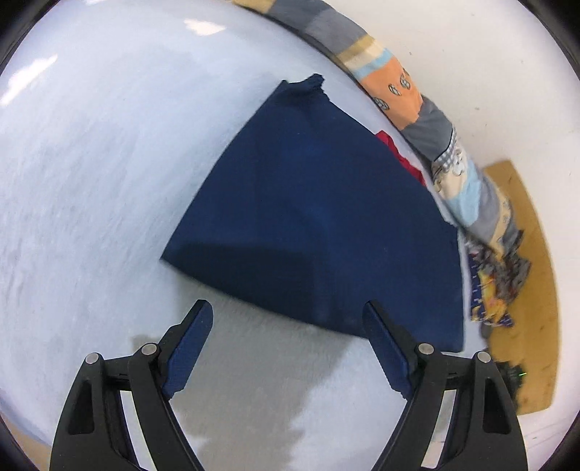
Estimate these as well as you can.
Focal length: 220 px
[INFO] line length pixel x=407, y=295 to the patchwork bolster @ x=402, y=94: 0.49 m
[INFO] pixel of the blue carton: not in the image
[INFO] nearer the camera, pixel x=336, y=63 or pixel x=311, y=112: pixel x=311, y=112
